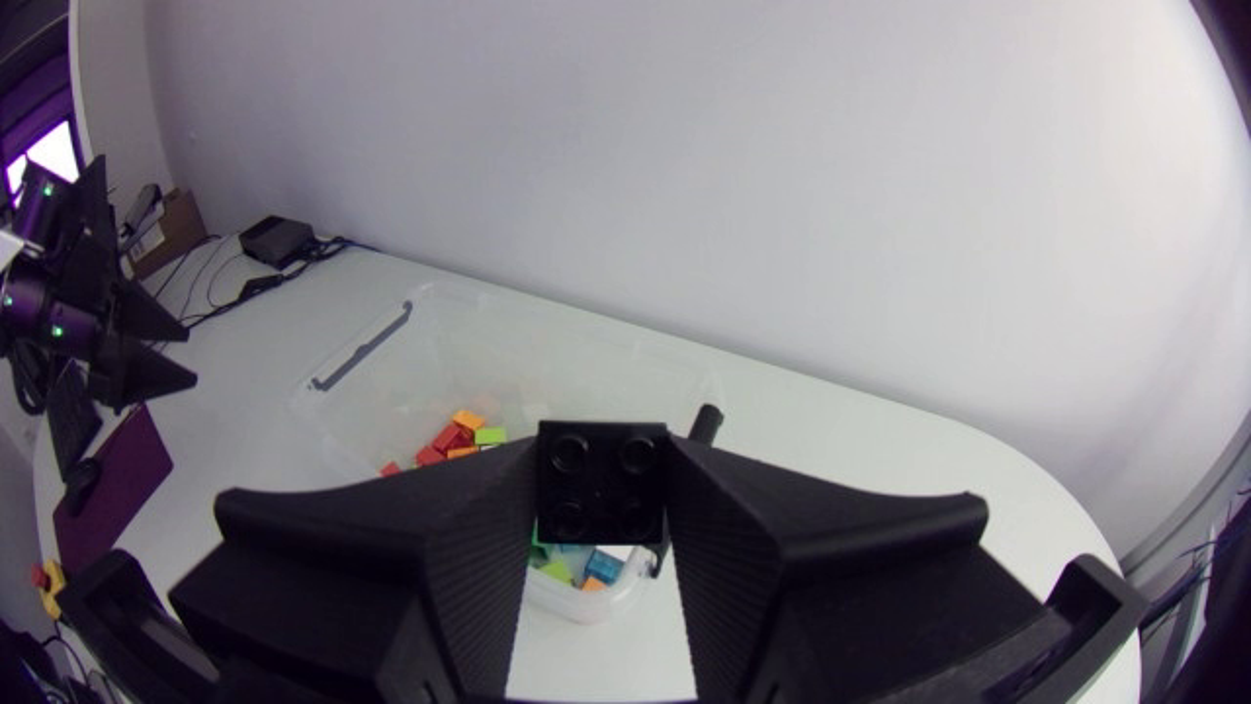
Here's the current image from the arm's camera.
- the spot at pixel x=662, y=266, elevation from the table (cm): 9
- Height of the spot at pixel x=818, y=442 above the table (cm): 0
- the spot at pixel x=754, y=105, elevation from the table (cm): 32
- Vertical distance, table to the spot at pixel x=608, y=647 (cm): 0
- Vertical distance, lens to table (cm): 39
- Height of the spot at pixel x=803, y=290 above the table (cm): 11
